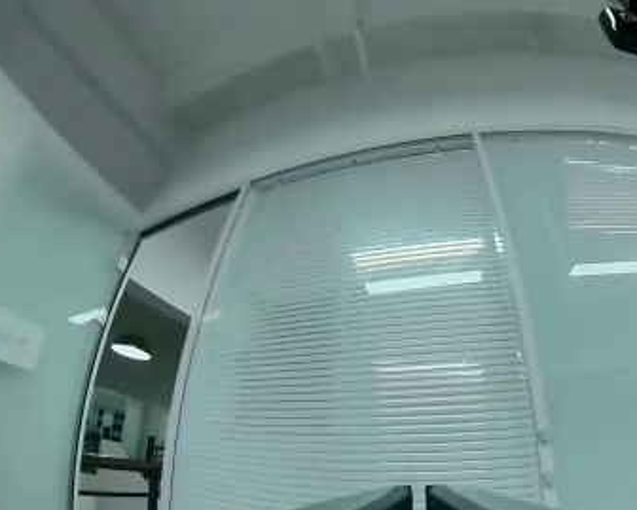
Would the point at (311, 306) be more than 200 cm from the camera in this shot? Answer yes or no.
No

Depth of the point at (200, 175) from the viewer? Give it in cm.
184.8 cm

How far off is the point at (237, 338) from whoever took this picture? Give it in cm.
94.9 cm

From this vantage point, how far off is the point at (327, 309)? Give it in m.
0.857 m

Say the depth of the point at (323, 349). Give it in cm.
77.9 cm

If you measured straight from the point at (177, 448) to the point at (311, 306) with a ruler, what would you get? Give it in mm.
646 mm

